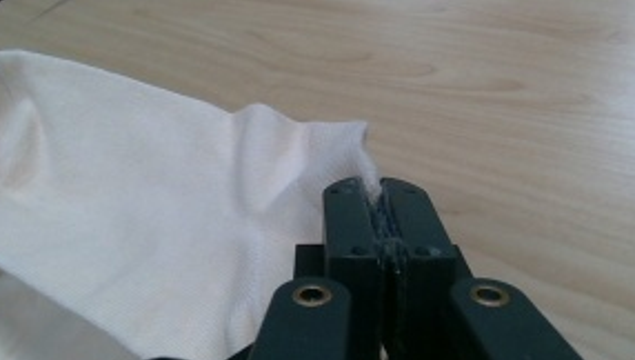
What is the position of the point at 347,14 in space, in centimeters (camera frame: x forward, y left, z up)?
(33.8, -2.1, 11.5)

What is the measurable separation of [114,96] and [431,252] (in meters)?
0.139

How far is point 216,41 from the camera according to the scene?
0.346 meters

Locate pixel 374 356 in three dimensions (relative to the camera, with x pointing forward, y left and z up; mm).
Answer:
(79, -9, -29)

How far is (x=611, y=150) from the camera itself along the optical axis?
22.0 cm

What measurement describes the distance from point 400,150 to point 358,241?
0.168 meters

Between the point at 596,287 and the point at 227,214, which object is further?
the point at 596,287

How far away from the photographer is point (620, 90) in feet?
0.802

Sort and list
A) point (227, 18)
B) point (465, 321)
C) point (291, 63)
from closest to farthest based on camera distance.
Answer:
point (465, 321) → point (291, 63) → point (227, 18)

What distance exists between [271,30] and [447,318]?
0.995 feet

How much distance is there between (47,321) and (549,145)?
24.5 cm

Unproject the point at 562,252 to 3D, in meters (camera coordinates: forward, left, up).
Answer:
(0.191, -0.099, -0.029)

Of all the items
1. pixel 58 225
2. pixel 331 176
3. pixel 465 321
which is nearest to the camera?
pixel 465 321

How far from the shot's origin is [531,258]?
7.54 inches

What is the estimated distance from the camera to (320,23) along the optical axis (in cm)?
33.7

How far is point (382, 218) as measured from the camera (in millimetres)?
95

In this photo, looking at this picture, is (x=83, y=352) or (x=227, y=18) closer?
(x=83, y=352)

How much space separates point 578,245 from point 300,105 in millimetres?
162

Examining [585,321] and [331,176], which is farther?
[585,321]

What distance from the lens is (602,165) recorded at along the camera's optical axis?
0.215 metres

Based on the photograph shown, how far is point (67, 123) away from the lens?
0.574 ft

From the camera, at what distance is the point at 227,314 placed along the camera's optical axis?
121mm

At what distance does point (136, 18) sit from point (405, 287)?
38.1 centimetres
